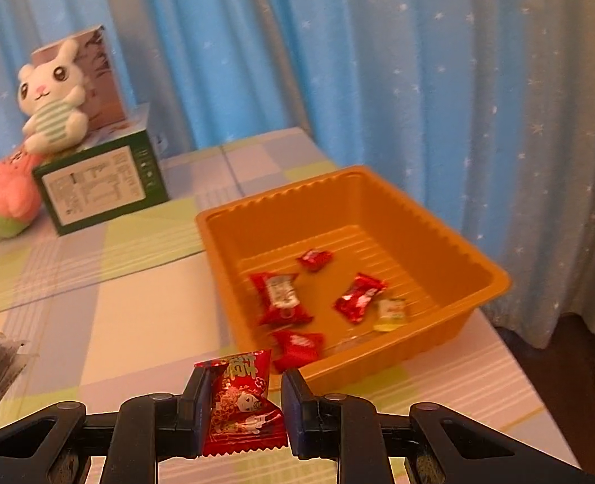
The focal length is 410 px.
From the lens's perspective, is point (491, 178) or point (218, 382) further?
point (491, 178)

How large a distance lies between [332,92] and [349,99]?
4.6 centimetres

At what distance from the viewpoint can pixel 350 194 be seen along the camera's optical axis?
51.3cm

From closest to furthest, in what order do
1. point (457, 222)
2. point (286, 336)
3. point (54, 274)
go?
1. point (286, 336)
2. point (54, 274)
3. point (457, 222)

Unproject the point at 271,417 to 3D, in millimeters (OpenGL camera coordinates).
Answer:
(-8, -55, -126)

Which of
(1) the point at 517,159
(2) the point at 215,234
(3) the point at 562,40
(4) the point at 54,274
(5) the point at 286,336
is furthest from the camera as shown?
(1) the point at 517,159

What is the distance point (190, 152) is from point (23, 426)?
88.2 centimetres

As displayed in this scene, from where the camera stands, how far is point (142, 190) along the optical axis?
0.641 m

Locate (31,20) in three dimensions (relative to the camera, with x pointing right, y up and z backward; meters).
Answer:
(-0.601, 0.546, -0.755)

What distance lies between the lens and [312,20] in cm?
80.7

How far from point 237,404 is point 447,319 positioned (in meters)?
0.204

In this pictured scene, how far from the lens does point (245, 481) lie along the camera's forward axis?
0.868ft

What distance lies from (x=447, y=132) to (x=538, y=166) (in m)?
0.275

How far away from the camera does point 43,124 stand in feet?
1.875

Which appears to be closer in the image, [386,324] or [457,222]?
[386,324]

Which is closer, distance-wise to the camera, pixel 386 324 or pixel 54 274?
pixel 386 324

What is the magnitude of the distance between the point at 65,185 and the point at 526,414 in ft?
2.209

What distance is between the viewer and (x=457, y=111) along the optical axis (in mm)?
917

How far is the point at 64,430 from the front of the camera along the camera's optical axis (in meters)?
0.069

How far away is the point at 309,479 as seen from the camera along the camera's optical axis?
0.261 m

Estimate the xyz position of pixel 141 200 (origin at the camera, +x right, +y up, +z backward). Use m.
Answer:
(-0.249, 0.070, -0.648)

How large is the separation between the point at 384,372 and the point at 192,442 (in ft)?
0.892

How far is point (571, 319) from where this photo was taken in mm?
1262
